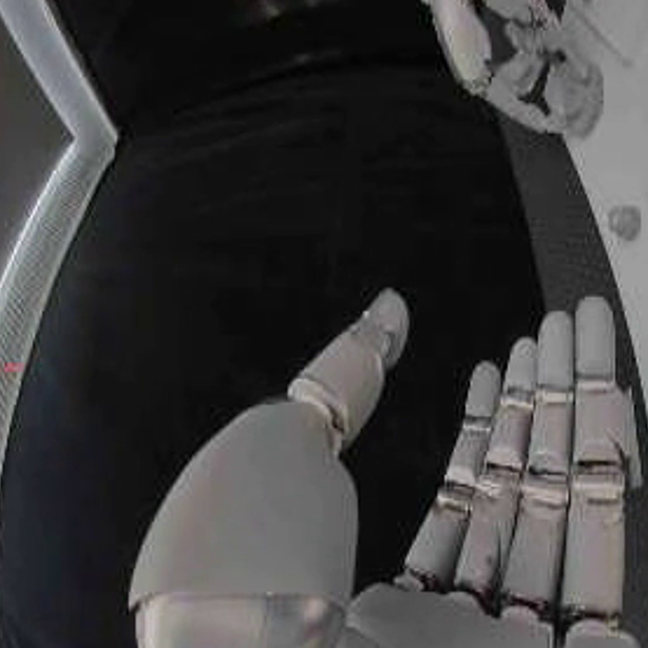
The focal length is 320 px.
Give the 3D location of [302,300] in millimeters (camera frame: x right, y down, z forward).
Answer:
(-57, -51, 881)

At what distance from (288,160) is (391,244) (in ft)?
1.922

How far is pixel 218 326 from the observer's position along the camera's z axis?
2.986ft

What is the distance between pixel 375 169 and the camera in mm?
1104

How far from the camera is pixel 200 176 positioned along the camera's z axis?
1.378 m

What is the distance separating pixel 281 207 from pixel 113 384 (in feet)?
2.348

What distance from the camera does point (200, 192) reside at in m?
1.306

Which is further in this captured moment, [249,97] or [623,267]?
[249,97]

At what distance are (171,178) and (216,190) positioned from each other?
0.365m

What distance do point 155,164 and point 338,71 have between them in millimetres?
1037

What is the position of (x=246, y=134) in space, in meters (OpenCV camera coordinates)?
(-0.381, -0.725, 1.465)

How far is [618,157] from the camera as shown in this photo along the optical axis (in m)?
0.184

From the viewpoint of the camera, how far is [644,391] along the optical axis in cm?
15.2

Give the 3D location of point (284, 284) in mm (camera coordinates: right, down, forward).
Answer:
(-113, -92, 927)

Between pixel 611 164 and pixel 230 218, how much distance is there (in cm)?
113.0

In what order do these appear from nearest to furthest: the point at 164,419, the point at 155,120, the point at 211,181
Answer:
the point at 164,419, the point at 211,181, the point at 155,120

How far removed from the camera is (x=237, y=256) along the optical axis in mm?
1036

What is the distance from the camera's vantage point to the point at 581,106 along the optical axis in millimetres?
237

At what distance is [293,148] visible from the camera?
1.287m

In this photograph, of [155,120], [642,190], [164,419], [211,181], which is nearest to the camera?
[642,190]

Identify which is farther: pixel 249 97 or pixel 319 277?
pixel 249 97

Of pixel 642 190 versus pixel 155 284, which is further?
pixel 155 284

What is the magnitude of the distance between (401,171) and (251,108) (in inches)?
38.31
